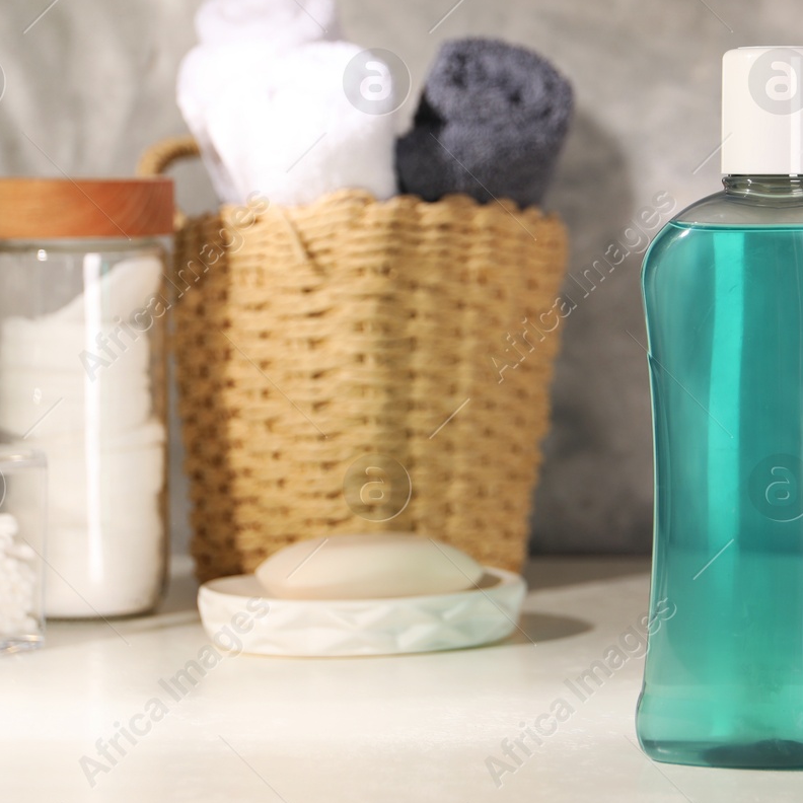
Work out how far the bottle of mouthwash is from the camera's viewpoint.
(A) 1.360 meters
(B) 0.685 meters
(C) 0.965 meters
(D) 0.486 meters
B
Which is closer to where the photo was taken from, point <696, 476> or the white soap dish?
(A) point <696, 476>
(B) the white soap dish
A
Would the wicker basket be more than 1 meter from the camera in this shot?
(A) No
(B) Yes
A
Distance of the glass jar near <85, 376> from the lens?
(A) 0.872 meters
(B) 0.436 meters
A
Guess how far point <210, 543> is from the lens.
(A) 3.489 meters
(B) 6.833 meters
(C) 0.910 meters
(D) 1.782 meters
C
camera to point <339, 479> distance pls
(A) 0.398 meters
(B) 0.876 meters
B
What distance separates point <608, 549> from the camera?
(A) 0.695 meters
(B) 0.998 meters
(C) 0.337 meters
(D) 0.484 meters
B
